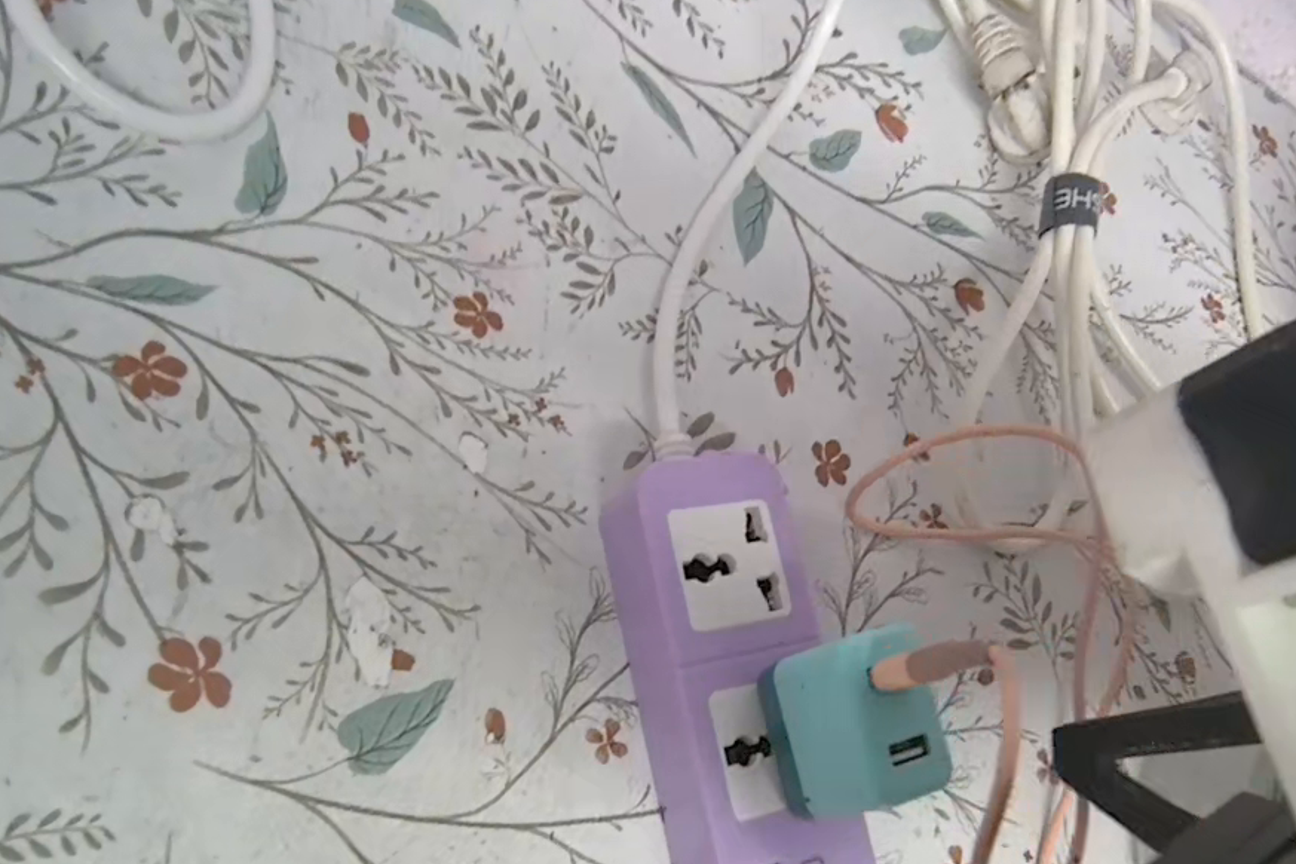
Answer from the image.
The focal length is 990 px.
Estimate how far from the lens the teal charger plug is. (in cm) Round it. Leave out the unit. 25
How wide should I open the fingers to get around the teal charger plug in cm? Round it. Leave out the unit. 4
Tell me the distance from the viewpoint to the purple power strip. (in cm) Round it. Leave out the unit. 29
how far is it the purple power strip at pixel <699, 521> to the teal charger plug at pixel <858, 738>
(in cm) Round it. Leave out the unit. 8
